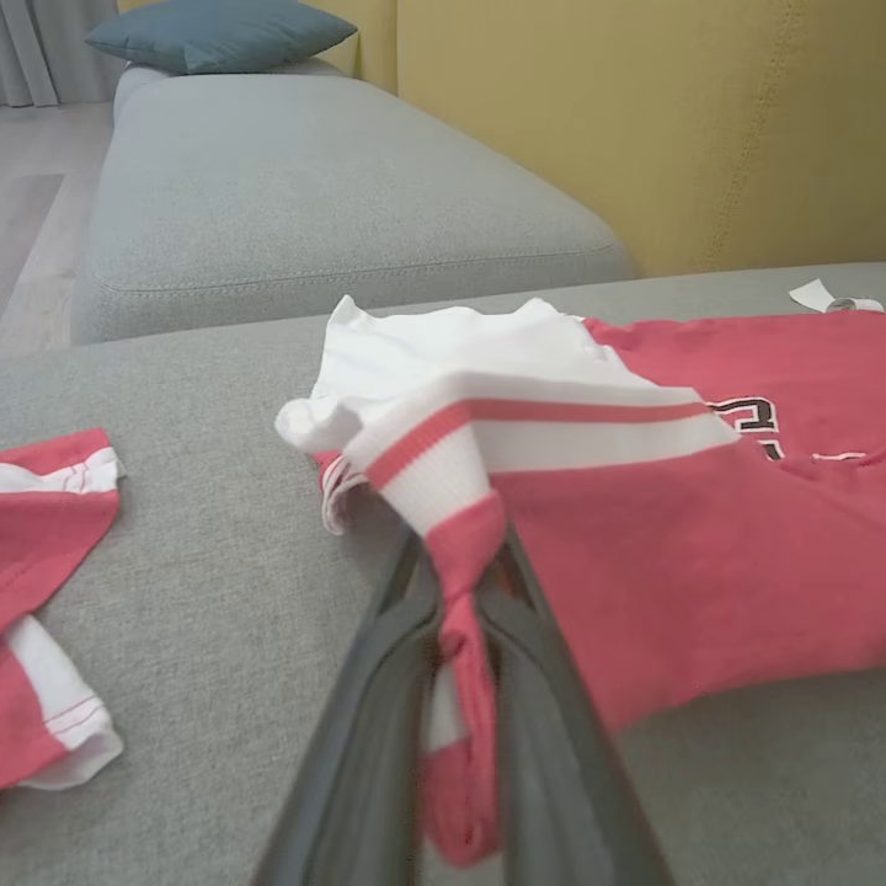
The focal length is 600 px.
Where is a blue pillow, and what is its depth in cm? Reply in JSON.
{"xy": [179, 35], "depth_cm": 126.9}
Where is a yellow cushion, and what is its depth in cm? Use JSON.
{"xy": [742, 121], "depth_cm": 54.8}
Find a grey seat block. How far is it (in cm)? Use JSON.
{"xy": [293, 195], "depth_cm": 59.4}
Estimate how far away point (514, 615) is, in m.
0.079
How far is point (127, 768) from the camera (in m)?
0.154
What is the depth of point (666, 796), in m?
0.157
